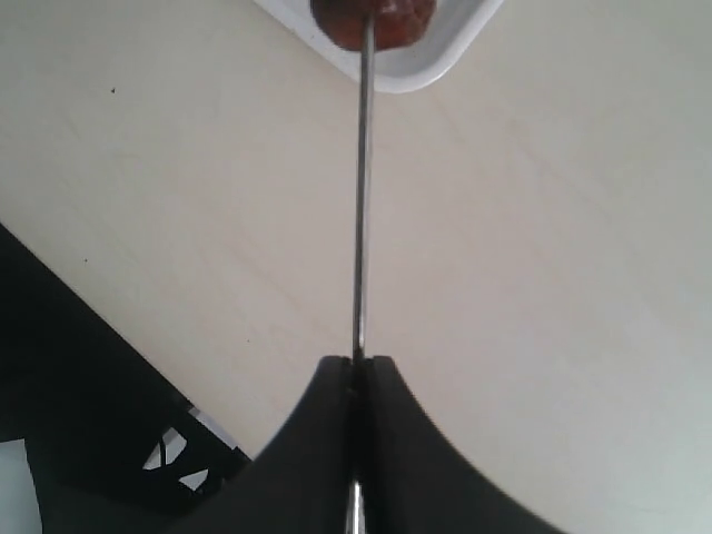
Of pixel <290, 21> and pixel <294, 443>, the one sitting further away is pixel <290, 21>.
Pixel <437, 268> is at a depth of 10 in.
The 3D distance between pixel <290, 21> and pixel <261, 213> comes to 3 in.
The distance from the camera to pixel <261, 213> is 10 in.
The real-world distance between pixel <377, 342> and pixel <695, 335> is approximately 6 in.
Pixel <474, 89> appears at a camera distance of 9 in.
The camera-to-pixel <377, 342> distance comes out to 10 in.
